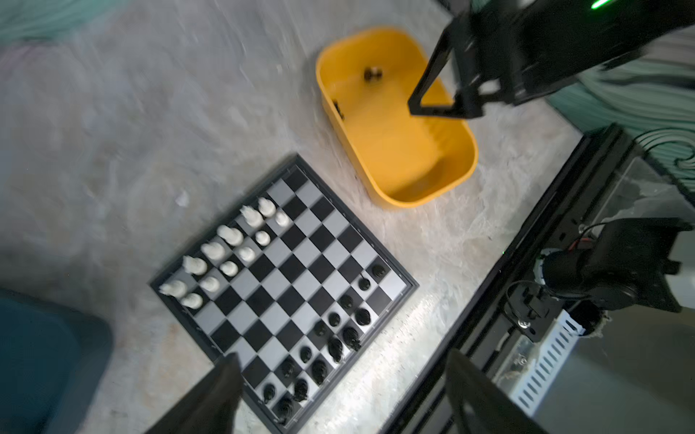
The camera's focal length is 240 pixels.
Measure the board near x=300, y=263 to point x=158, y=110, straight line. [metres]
0.311m

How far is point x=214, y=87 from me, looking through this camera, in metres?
0.387m

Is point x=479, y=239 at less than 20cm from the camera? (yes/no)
no

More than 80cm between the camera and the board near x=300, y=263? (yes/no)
no

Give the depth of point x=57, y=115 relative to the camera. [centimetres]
35.3cm

